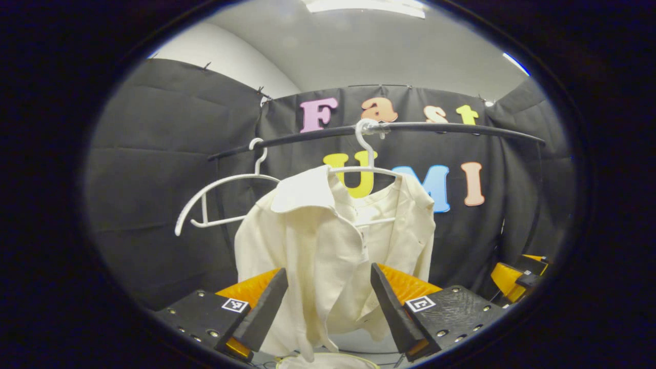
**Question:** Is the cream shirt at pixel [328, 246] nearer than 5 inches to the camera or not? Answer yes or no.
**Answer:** No

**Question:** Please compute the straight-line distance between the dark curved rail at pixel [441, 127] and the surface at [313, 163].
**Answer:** 0.904 metres

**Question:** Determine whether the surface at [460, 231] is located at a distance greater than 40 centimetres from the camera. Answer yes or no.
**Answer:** Yes

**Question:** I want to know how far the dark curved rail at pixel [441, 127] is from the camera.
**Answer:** 0.231 metres

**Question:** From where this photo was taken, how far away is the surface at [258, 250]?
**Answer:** 0.186 metres

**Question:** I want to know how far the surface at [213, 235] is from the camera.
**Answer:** 0.764 metres

